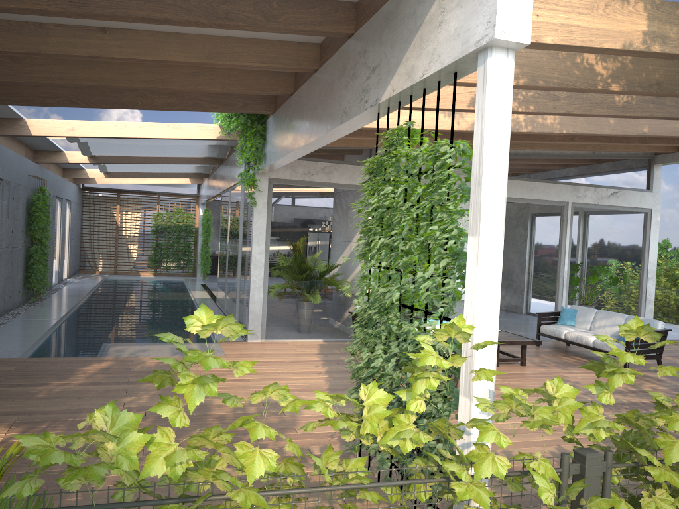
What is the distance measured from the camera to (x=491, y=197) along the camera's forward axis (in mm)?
2864

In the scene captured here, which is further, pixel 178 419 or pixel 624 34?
pixel 624 34

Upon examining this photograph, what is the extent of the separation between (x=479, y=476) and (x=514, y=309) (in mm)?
9196

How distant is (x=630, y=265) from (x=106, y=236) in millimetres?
17652

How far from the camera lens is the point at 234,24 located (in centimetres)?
452

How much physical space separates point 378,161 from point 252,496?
2.82 m

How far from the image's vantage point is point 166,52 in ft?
17.9

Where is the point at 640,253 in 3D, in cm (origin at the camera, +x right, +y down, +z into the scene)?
(603, -2, 1176)

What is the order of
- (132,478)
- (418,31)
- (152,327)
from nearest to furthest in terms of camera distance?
(132,478) → (418,31) → (152,327)

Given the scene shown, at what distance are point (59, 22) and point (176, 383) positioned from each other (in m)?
4.36

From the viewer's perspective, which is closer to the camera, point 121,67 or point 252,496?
point 252,496

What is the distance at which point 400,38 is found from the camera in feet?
12.6

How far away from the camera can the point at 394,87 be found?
389 centimetres

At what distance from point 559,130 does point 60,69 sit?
21.3ft

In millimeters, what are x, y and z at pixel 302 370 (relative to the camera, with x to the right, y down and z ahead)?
(-488, 1506, 7654)

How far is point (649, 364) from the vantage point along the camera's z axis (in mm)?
9335

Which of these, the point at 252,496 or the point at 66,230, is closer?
the point at 252,496

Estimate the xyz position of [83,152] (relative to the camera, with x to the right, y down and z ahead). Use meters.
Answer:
(-5.50, -2.19, 12.65)

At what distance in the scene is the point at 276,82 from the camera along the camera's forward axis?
6880 mm

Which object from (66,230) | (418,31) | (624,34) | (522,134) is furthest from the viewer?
(66,230)

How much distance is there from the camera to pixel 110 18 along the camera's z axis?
434cm

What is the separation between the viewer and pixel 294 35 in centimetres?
561

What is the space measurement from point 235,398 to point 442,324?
2.89 feet
